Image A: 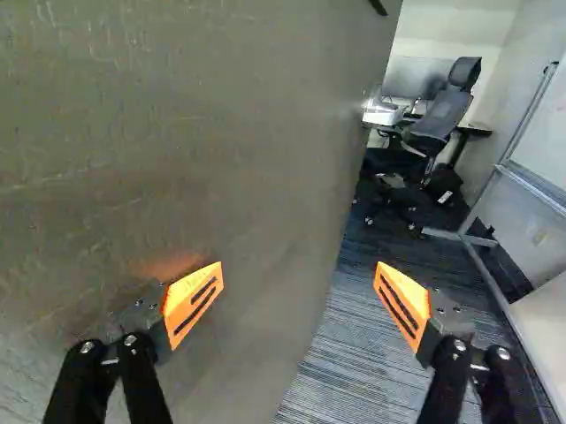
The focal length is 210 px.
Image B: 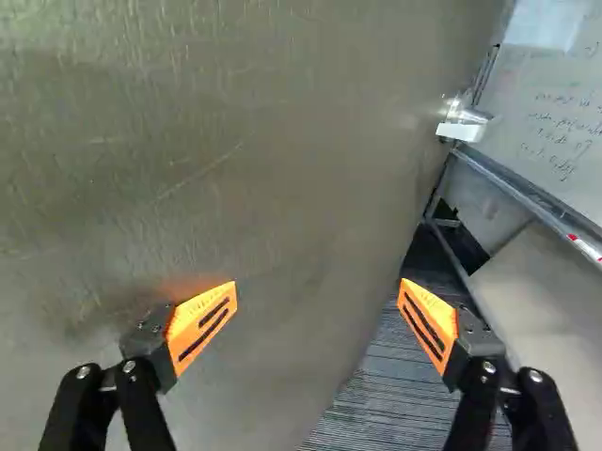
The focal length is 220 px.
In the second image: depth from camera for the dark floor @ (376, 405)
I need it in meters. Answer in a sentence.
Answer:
The distance between the lens and the dark floor @ (376, 405) is 0.87m.
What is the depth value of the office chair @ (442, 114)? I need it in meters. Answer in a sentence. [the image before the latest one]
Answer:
The estimated depth of the office chair @ (442, 114) from the camera is 1.58m.
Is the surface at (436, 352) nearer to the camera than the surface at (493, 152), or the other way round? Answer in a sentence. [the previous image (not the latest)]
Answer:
From the camera's viewpoint, the closer of the surface at (493, 152) and the surface at (436, 352) is the surface at (436, 352).
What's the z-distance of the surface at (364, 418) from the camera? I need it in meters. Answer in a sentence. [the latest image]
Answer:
The z-distance from the camera to the surface at (364, 418) is 0.84m.
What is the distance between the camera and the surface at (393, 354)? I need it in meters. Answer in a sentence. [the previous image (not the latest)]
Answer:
Looking through the camera, the surface at (393, 354) is about 0.97m away.
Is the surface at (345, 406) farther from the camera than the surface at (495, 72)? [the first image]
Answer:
No
